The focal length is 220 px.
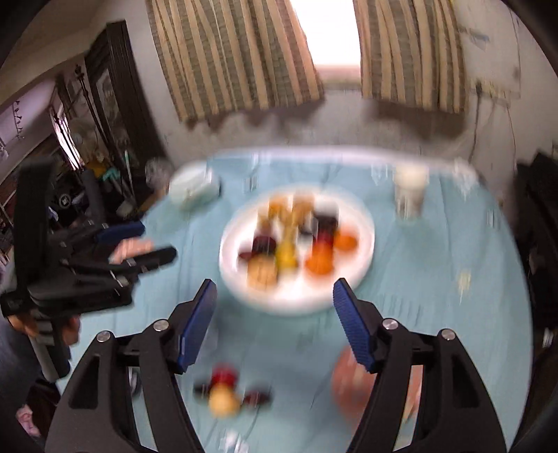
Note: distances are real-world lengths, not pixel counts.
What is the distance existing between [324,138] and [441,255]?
2.882 ft

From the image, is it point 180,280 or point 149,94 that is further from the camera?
point 149,94

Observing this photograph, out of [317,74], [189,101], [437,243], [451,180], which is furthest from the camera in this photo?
[189,101]

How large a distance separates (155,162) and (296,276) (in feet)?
3.788

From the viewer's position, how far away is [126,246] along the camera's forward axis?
0.463 m

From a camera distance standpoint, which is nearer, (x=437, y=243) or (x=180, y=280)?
(x=437, y=243)

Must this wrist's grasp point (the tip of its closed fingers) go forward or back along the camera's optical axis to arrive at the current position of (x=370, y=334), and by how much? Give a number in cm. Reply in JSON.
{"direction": "back", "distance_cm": 5.8}

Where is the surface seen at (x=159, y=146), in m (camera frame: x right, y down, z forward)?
(-0.923, -0.644, 1.431)

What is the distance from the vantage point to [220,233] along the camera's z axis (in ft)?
1.415

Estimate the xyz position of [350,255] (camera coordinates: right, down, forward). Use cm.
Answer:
(11.0, 4.1, 30.3)

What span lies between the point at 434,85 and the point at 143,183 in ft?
6.250

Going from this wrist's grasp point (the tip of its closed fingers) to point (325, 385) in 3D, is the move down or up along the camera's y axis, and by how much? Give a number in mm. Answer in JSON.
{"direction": "down", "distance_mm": 150}

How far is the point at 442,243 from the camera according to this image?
28.5cm

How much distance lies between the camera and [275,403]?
0.634 feet

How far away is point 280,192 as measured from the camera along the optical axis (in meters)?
0.488

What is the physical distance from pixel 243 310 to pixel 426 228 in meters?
0.341

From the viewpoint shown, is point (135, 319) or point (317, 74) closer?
point (135, 319)

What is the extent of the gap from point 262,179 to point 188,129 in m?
1.060

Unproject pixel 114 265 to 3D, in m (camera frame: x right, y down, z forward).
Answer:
(-0.120, 0.028, 0.124)

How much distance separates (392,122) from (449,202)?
641mm

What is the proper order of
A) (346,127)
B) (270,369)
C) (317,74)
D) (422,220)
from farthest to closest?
(346,127) > (317,74) > (422,220) > (270,369)

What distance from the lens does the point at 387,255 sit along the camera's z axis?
1.009 ft

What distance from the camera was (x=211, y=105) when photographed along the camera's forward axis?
3.279 feet

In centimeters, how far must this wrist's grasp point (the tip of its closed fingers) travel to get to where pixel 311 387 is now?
17.4

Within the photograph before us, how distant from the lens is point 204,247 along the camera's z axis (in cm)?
41.1

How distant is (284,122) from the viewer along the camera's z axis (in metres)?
1.012

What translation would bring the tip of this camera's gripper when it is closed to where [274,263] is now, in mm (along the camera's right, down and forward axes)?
(-3, 17, 183)
